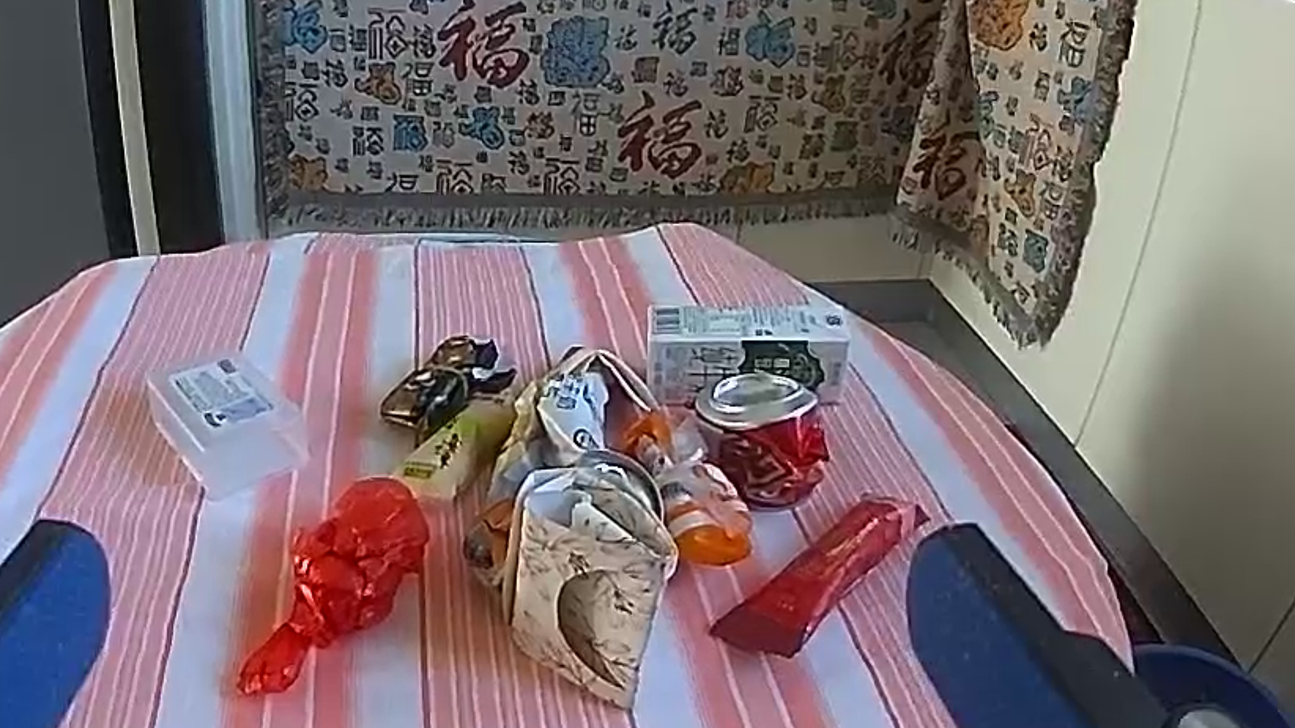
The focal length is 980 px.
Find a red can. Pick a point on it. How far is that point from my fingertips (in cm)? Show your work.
Where the fingertips would meet: pixel (505, 494), depth ≈ 13.1 cm
Red can: pixel (761, 418), depth ≈ 47.2 cm
Forward = object depth − fingertip depth = 47.2 − 13.1 = 34.1 cm
Right of the fingertips ≈ 12.8 cm
Down from the fingertips ≈ 5.4 cm
Total distance = √(forward² + right² + down²) = √(34.1² + 12.8² + 5.4²) = 36.8 cm
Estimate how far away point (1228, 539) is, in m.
0.764
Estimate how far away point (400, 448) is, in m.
0.515
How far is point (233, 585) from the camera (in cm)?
41.7
